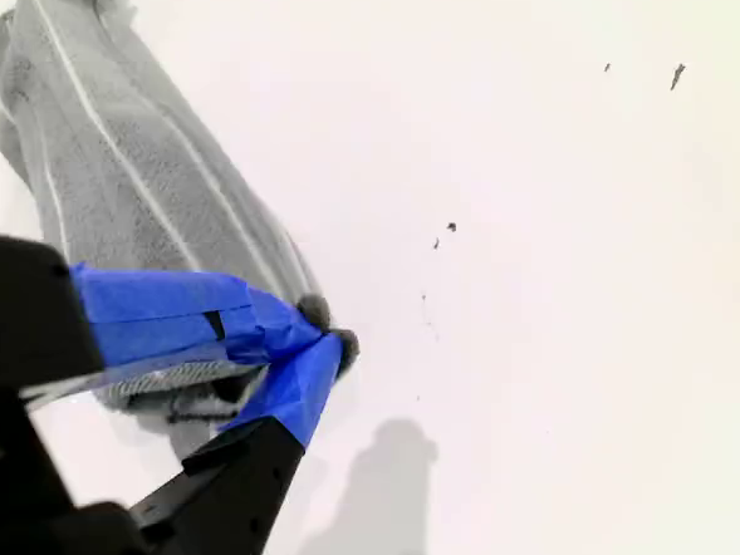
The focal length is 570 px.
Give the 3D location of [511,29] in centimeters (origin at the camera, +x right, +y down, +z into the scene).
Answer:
(5.2, -9.0, 20.8)

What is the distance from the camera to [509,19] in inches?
8.23

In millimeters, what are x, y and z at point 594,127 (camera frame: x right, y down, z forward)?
(74, -49, 187)

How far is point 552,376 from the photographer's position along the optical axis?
173mm

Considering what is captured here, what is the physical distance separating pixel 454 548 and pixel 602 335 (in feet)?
0.257

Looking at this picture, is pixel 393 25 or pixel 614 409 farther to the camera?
pixel 393 25

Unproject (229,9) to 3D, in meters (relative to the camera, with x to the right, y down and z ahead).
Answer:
(-0.068, -0.129, 0.276)

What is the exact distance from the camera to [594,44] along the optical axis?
192 millimetres

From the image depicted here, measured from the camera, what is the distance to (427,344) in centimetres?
19.3

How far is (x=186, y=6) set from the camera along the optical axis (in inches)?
11.31

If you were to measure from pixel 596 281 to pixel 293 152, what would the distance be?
0.431ft

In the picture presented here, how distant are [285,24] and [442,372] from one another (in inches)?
6.80

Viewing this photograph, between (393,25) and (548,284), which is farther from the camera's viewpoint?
(393,25)

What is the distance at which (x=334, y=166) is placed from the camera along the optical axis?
22.8cm

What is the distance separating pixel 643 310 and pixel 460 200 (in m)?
0.070

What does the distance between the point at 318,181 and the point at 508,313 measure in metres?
0.094

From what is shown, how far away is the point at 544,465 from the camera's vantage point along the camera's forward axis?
16.8cm

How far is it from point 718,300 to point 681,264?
0.014 meters

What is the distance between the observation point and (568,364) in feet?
0.565

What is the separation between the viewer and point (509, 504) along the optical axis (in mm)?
170
